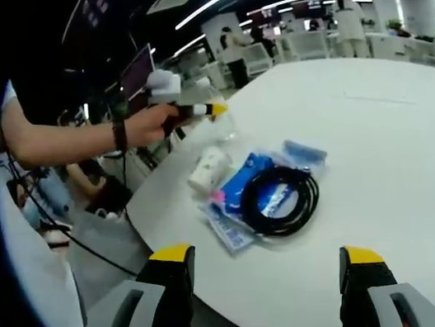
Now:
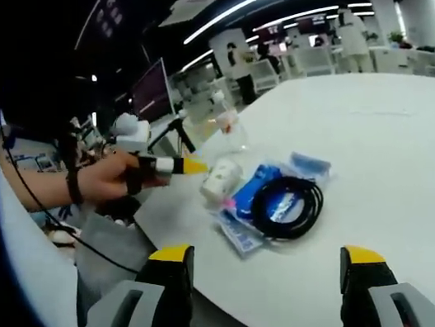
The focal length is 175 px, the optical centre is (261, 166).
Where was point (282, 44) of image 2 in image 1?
[277, 27]
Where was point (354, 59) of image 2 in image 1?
[350, 43]
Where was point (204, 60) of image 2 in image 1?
[196, 45]
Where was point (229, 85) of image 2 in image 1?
[221, 69]
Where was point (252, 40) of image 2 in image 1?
[246, 24]
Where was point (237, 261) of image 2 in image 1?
[228, 258]
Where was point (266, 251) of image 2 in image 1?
[258, 248]
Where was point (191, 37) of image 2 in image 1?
[183, 22]
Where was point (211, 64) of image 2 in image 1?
[203, 49]
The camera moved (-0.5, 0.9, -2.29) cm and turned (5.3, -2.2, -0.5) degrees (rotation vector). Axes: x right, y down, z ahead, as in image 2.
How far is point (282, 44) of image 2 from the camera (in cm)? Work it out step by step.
In image 1: (277, 27)
Lens distortion: too large to triangulate
Estimated depth ~ 294.7 cm
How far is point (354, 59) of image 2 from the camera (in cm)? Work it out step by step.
In image 1: (350, 43)
Lens distortion: too large to triangulate
Estimated depth ~ 206.1 cm
